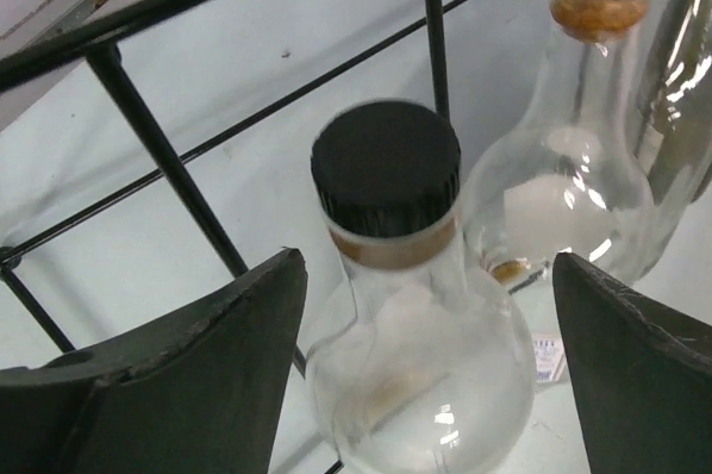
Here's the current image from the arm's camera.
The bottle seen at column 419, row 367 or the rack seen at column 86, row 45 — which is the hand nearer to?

The bottle

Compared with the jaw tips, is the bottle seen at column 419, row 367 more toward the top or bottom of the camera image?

Bottom

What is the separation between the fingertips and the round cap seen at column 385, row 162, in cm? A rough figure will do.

6 centimeters

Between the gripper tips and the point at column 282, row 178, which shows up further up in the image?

The point at column 282, row 178

